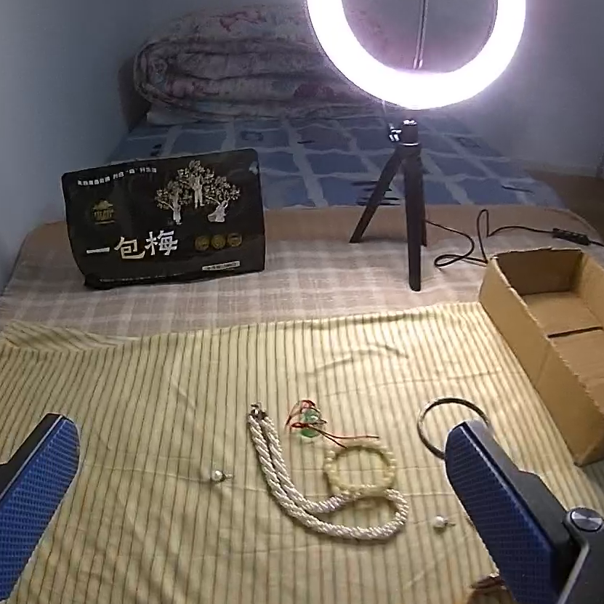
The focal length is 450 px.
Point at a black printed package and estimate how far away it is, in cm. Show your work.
Pixel: (160, 217)
Edges: (68, 229), (262, 210)
Span in pixels = √((262 − 68)² + (229 − 210)²) = 195 px
Physical span ≈ 23.6 cm
Distance from the camera = focal length × physical span / span in pixels = 450 × 23.6 / 195 = 54.5 cm
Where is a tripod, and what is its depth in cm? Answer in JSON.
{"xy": [406, 158], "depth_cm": 49.6}
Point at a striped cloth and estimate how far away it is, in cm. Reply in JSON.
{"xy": [172, 601], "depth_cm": 25.0}
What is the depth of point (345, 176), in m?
0.855
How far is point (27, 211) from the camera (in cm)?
62.8
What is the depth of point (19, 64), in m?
0.555
